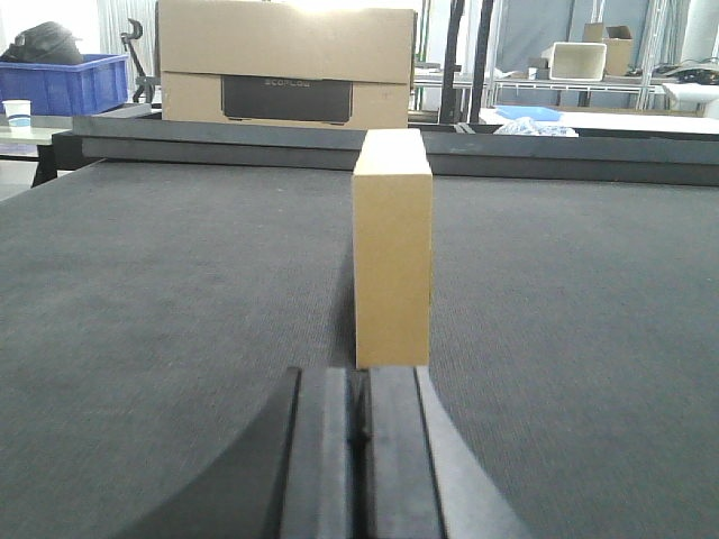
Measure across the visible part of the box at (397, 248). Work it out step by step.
Real size ~ 5.4 cm
Edge pixels: (353, 248), (431, 248)
Apparent size = 431 - 353 = 78 px
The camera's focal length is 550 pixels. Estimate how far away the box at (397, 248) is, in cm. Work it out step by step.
Distance from the camera = focal length * real size / apparent size = 550 * 5.4 / 78 = 38.1 cm
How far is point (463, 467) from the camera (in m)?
0.086
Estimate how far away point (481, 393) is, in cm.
39.5
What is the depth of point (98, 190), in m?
0.882
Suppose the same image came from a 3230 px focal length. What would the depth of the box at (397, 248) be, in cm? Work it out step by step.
Distance from the camera = focal length * real size / apparent size = 3230 * 5.4 / 78 = 223.6 cm
